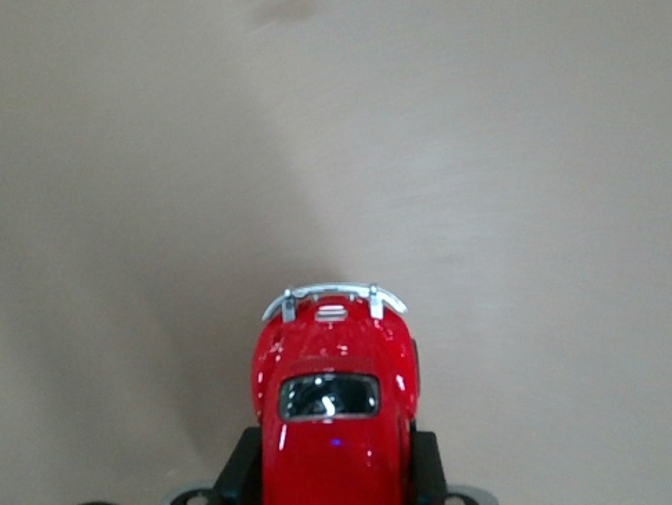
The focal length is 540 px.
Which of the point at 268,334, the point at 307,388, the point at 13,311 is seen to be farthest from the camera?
the point at 13,311

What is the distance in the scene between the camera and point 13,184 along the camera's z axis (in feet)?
0.659

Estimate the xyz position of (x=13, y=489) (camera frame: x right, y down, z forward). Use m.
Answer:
(-0.117, 0.086, 0.200)

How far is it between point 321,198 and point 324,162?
0.045ft

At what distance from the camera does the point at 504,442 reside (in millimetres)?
205

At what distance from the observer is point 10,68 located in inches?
7.93

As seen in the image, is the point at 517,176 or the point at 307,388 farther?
the point at 517,176

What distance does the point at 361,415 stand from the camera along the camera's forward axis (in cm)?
12.9

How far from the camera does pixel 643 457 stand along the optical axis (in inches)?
8.12

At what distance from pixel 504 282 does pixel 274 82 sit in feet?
0.382

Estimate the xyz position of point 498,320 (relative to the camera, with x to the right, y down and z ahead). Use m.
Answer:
(0.064, 0.027, 0.205)

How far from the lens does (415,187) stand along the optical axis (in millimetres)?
205

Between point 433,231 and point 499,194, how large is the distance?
0.030m

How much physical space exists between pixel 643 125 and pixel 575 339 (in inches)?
3.59

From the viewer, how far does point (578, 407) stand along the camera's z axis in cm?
20.6

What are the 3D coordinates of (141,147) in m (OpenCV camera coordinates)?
(-0.071, -0.038, 0.202)

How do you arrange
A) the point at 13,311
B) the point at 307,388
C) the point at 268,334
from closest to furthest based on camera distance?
the point at 307,388, the point at 268,334, the point at 13,311

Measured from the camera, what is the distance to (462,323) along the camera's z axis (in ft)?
0.672

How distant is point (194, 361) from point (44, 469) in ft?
0.217

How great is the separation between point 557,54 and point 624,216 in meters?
0.070

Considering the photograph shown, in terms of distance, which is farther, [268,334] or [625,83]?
[625,83]

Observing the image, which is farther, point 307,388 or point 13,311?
point 13,311

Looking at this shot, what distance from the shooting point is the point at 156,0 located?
20.3 cm
